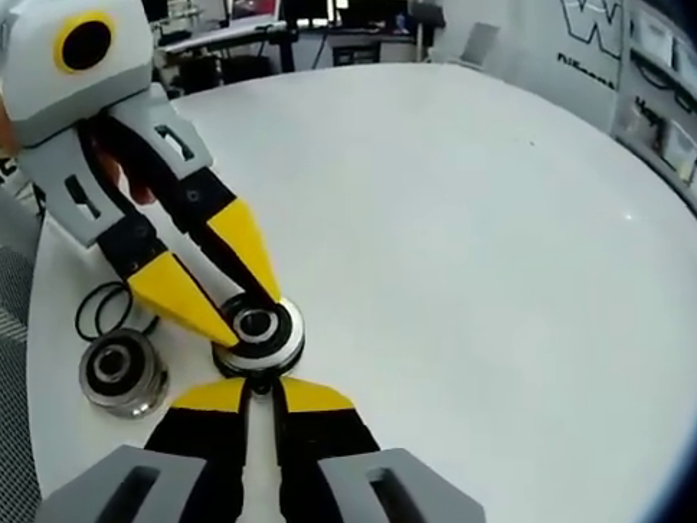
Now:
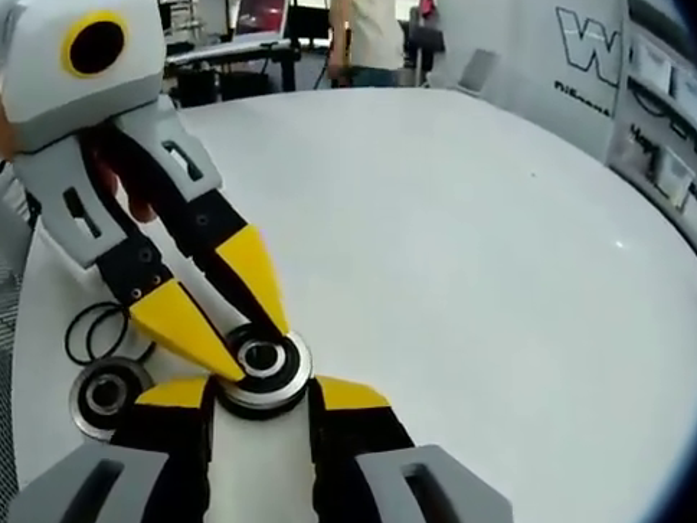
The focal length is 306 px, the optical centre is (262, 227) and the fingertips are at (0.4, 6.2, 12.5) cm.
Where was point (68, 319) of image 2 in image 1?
[78, 300]
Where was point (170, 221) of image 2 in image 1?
[166, 200]
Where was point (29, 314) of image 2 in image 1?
[41, 299]
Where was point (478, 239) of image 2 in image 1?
[474, 210]
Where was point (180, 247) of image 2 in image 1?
[177, 224]
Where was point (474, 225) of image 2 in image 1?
[470, 196]
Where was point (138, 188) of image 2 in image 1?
[137, 172]
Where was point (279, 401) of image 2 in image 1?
[272, 366]
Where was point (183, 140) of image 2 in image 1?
[175, 124]
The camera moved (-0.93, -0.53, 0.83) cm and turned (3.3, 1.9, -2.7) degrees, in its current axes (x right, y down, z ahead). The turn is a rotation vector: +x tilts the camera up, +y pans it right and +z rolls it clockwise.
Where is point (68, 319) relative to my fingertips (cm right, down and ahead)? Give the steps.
Same point in image 1: (78, 300)
Lens distortion: too large to triangulate
Estimated depth: about 15.3 cm
Right of the camera: about -11.9 cm
Down from the camera: about 5.6 cm
From the fingertips = (right, down, depth) - fingertips = (-11.9, 5.6, 15.3) - (0.4, 6.2, 12.5) = (-12.3, -0.6, 2.8) cm
Between the fingers? no
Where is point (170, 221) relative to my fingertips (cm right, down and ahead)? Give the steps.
Same point in image 1: (166, 200)
Lens distortion: small
Without the rotation = (166, 200) rotated by (-3.3, -1.9, 2.7) degrees = (156, 213)
Parallax in x = 156 - 170 = -14 px
Pixels from centre = 156 - 262 = -106 px
Depth = (focal length * move right - pixels from centre * move ahead) / parallax = (306 * (-0.93) - (-106) * 0.83) / (-14) = (-284.58 - (-87.98)) / (-14) = -196.6 / (-14) = 14.0 cm
Right of the camera: about -4.4 cm
Down from the camera: about -0.3 cm
From the fingertips = (right, down, depth) - fingertips = (-4.4, -0.3, 14.0) - (0.4, 6.2, 12.5) = (-4.8, -6.5, 1.5) cm
Between the fingers? no
